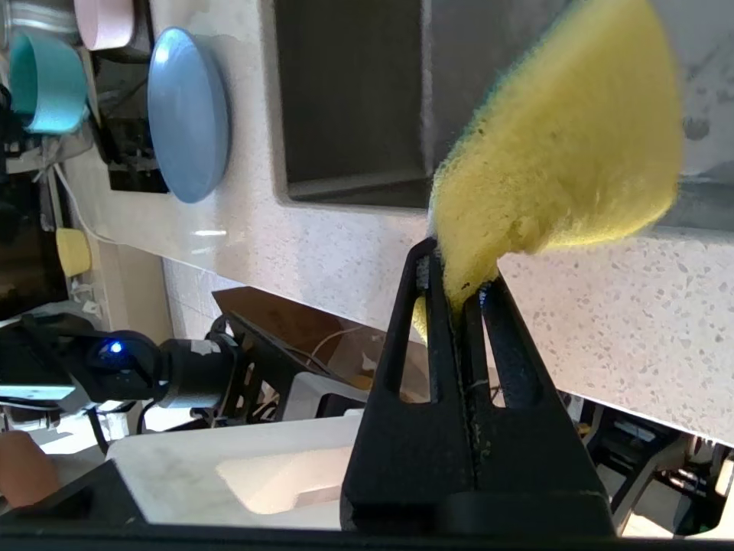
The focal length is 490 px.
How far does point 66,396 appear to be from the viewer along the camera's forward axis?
53.2cm

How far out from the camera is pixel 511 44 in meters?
0.506

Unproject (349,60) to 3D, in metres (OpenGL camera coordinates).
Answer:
(-0.019, 0.241, -0.556)

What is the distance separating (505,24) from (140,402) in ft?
1.918

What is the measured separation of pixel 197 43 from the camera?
0.551 m

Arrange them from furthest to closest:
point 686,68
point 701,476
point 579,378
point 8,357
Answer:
point 701,476 > point 8,357 > point 686,68 > point 579,378

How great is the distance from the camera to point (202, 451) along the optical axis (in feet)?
1.095

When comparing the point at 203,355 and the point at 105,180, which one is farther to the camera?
the point at 105,180

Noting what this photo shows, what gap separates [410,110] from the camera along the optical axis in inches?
24.23

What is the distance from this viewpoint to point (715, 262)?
21.7 cm

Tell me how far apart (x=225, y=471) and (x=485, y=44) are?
1.599 ft

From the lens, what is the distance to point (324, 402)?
0.520 meters

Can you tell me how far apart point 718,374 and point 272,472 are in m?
0.287

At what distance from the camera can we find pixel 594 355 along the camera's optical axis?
27.1 centimetres

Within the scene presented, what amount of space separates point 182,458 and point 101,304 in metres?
1.063

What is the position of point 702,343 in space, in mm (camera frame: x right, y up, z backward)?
(163, -33, -227)

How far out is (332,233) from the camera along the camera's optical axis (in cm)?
44.5

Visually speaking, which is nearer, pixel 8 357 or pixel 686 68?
pixel 686 68

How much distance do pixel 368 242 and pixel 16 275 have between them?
1.231 m

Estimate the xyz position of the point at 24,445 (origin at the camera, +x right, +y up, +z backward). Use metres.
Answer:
(-0.722, -0.360, -1.094)

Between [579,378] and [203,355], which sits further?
[203,355]

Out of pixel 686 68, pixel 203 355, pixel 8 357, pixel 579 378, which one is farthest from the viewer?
pixel 203 355

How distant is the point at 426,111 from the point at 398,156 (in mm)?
69
